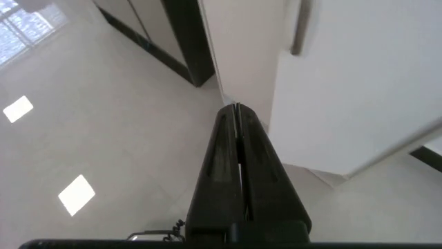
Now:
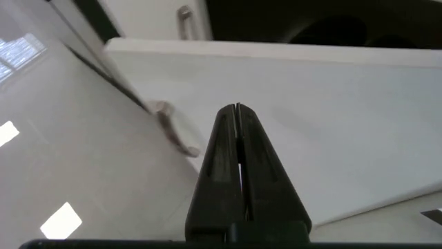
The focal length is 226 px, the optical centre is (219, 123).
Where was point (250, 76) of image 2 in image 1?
out of view
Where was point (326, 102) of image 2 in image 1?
out of view
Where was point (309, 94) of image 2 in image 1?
out of view
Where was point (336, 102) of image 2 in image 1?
out of view
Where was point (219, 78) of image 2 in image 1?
out of view
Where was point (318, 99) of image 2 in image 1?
out of view
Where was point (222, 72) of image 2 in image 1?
out of view
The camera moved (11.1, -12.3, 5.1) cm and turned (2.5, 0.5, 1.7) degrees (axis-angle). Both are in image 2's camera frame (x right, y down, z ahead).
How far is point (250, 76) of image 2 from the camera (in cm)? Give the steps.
Match in image 1: out of view, so can't triangulate
Estimated depth: about 15.2 cm
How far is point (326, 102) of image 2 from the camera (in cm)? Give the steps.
Match in image 1: out of view, so can't triangulate
Estimated depth: about 15.4 cm
